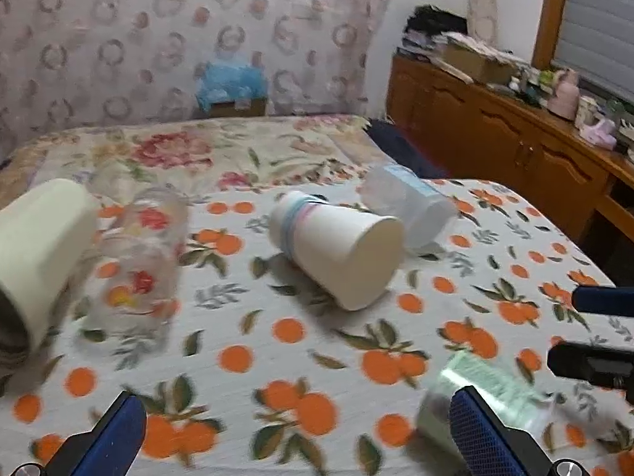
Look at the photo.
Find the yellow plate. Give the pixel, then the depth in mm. I can't see the yellow plate here.
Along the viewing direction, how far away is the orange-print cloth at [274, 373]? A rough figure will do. 227 mm.
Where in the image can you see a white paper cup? [343, 249]
